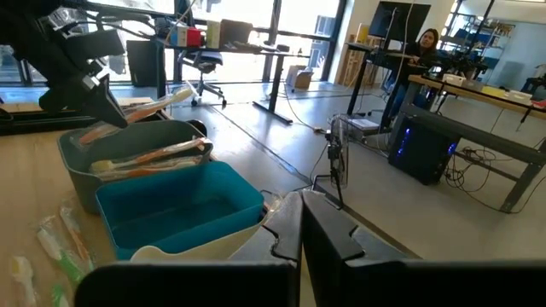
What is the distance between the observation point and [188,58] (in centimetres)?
321.6

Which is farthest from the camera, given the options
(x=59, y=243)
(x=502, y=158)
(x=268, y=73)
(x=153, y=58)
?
(x=268, y=73)

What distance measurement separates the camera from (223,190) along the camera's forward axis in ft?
1.47

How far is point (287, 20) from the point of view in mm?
4354

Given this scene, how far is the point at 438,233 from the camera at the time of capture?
1.90 metres

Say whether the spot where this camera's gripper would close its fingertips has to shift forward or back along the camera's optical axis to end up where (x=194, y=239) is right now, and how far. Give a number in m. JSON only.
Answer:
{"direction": "forward", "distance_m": 0.189}

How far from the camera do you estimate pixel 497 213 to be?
2.27 meters

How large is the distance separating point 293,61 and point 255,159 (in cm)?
284.8

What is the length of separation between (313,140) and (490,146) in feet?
5.04

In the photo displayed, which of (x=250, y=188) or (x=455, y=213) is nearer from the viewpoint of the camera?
(x=250, y=188)

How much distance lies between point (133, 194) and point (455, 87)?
276.5 cm

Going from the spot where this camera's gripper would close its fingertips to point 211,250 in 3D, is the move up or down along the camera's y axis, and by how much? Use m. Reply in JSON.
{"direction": "down", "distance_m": 0.089}

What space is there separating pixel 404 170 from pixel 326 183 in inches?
38.73

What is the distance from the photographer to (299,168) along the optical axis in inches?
91.83

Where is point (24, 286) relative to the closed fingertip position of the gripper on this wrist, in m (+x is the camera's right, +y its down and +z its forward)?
(-0.269, 0.117, 0.169)

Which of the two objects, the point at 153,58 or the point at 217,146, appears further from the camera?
the point at 153,58

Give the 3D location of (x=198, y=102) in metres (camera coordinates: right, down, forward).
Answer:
(-0.960, -0.602, 3.307)

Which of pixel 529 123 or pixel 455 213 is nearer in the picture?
pixel 455 213

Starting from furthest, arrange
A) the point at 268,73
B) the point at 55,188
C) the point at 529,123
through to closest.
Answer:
the point at 268,73 → the point at 529,123 → the point at 55,188

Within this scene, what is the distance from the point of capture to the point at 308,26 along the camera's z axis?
4.68m

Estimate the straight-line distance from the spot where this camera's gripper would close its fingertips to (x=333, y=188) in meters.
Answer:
2.06

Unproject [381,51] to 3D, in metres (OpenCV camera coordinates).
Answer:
(1.044, -1.027, 2.785)

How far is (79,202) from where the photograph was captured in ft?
1.30

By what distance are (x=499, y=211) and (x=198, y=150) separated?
2.77 metres

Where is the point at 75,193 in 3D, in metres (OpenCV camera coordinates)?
(-0.308, 0.061, 0.414)

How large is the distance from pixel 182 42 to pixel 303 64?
314.2 centimetres

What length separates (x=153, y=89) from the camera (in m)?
3.26
